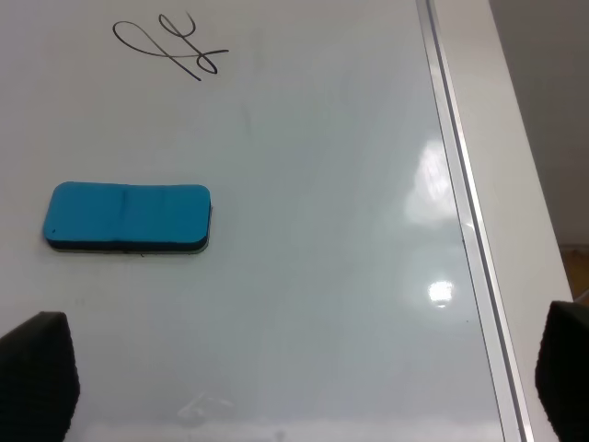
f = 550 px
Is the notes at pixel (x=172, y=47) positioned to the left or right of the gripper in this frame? left
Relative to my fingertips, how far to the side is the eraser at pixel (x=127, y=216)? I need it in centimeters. 11.6 centimeters to the left
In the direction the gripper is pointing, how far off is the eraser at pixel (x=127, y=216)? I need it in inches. roughly 9.9 inches
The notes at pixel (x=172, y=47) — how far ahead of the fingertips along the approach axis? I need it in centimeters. roughly 43.2 centimeters
